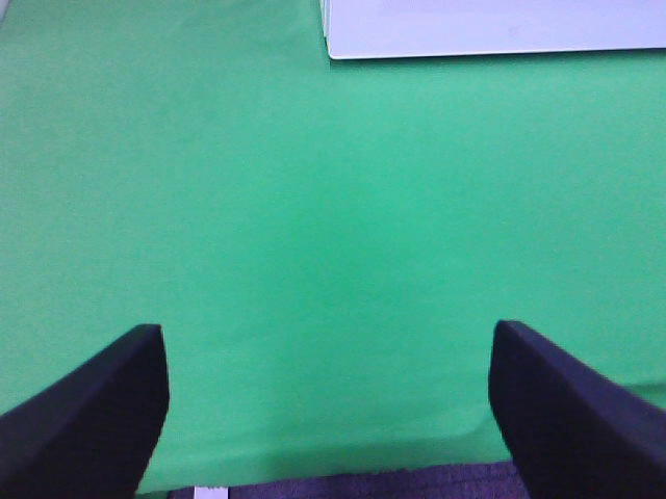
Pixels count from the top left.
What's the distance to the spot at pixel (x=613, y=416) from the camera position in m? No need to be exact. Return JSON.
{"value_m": 0.08}
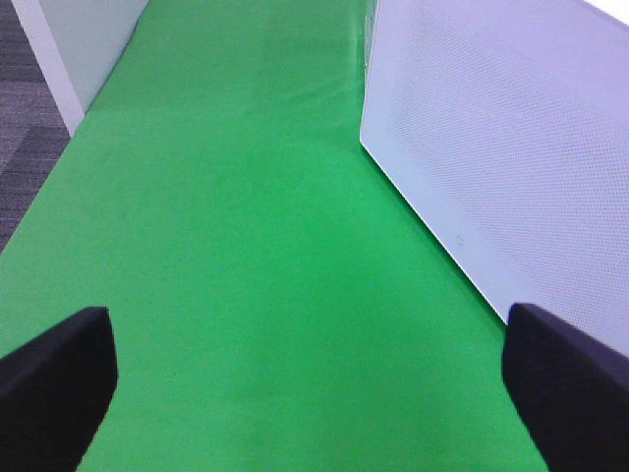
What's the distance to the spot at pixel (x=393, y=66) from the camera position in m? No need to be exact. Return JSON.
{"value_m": 0.46}
